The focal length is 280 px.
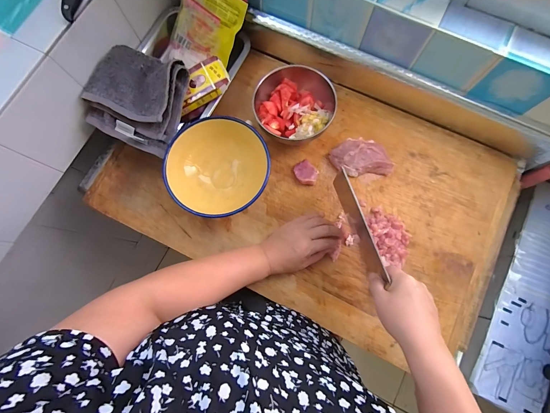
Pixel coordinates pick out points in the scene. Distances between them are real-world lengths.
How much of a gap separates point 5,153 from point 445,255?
73.8 cm

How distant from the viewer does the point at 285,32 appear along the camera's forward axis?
0.518 metres

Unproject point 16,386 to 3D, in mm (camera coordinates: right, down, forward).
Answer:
(-171, 119, 185)

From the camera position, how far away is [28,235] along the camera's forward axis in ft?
2.032

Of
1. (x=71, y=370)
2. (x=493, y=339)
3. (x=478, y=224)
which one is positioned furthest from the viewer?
(x=493, y=339)

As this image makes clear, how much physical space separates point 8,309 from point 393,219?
2.916 feet

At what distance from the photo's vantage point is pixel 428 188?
0.523 metres

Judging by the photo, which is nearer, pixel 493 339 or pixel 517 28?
pixel 517 28

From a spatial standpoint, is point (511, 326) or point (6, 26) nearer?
point (6, 26)

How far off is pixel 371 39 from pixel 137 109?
1.387ft

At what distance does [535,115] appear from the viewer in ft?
1.494

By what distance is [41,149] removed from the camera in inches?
18.49

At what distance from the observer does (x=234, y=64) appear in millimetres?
537

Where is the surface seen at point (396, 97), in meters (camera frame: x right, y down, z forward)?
(0.250, -0.223, 0.563)

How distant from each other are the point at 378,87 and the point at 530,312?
57.8cm

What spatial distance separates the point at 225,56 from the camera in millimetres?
534

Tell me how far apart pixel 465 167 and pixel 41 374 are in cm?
65.4

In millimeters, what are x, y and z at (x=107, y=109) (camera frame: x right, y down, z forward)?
(-290, -169, 483)

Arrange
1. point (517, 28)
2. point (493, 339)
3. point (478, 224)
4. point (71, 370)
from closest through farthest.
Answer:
point (71, 370) → point (517, 28) → point (478, 224) → point (493, 339)

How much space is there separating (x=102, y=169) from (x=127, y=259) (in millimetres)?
579

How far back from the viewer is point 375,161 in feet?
1.665

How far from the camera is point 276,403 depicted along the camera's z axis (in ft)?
0.729

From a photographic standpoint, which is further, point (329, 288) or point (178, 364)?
point (329, 288)
